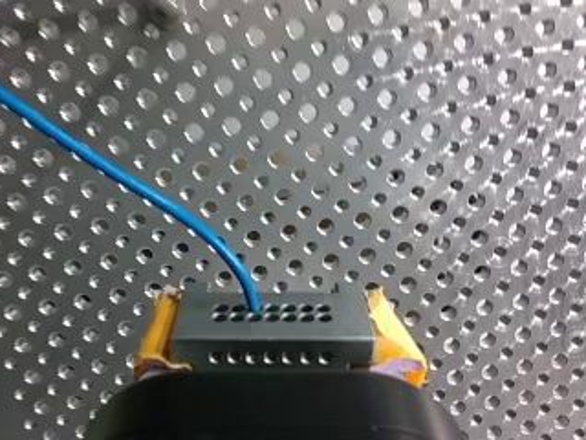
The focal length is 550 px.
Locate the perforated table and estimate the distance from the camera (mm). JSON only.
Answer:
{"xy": [464, 184], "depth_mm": 298}

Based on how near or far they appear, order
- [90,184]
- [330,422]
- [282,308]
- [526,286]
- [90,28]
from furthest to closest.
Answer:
[526,286]
[90,184]
[90,28]
[282,308]
[330,422]

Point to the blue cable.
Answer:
[99, 164]

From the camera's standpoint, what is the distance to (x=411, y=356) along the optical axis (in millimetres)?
114

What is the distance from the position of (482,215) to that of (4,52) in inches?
10.21

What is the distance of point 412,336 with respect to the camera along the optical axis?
31.7cm

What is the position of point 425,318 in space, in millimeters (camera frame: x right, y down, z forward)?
(75, 55, 315)

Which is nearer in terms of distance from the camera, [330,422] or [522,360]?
[330,422]

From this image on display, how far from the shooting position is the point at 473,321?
0.317 m

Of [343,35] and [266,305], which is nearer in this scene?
[266,305]

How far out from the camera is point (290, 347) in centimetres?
10.9

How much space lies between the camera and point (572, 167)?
301mm

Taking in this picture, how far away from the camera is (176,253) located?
0.984 feet

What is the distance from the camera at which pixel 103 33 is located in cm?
27.0

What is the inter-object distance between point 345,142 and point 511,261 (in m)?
0.114

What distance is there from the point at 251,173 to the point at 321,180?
37 millimetres

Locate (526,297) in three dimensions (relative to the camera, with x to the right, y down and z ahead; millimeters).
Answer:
(130, 44, 316)

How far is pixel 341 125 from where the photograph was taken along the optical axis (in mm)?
287

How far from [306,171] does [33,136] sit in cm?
14.3
